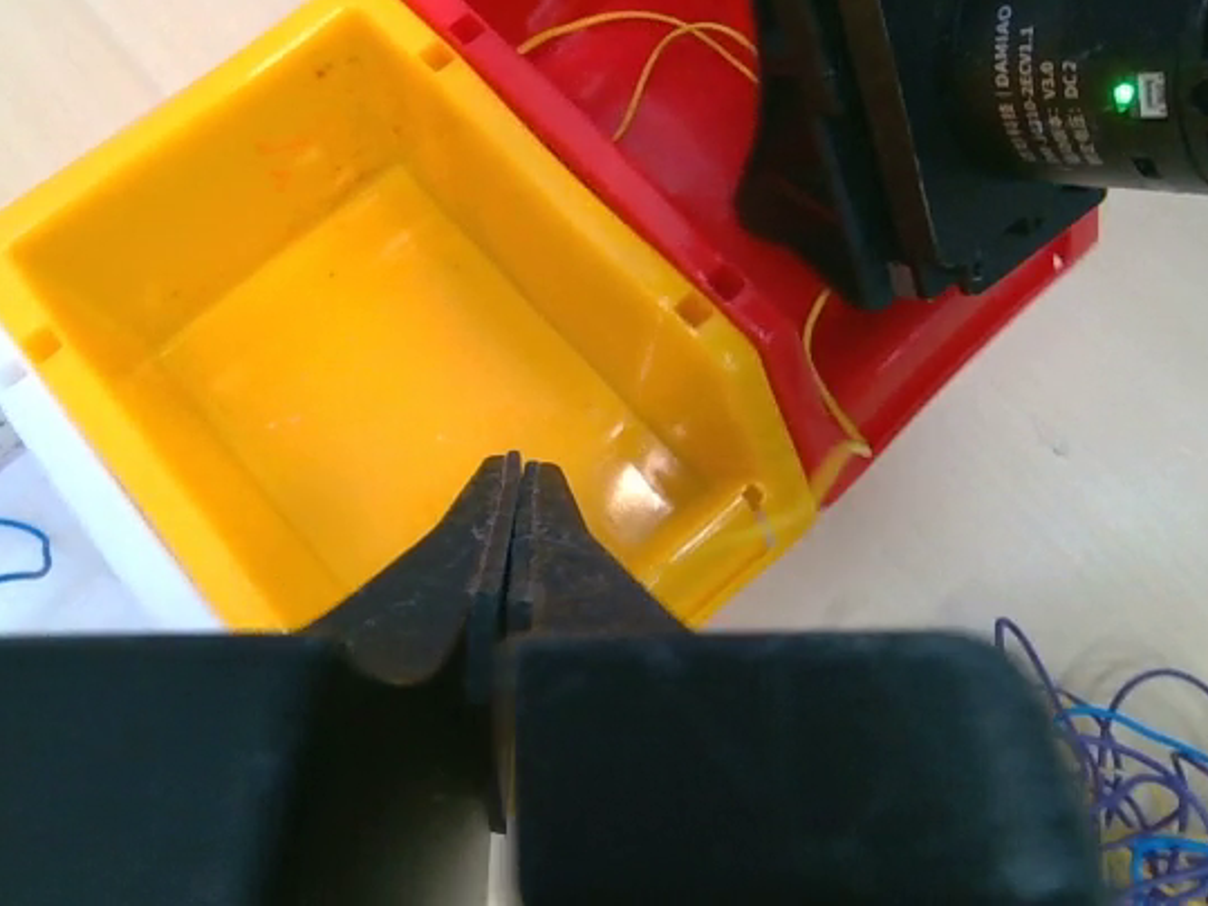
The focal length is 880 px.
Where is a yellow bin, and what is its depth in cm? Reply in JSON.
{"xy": [323, 288], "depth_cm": 27.3}
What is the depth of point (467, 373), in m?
0.268
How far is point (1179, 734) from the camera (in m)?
0.249
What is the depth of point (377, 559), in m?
0.252
